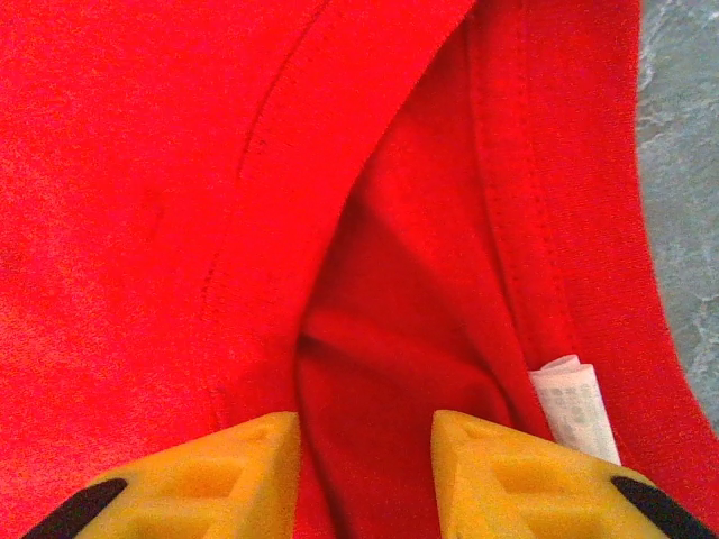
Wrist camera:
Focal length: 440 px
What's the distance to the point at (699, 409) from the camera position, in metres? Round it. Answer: roughly 0.09 m
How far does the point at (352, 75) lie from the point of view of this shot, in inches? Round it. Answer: roughly 3 in
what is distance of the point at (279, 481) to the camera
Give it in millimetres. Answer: roughly 73 mm
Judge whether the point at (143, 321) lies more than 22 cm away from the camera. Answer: no
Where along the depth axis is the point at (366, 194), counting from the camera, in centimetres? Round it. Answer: roughly 9 cm
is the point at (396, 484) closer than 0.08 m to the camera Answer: no
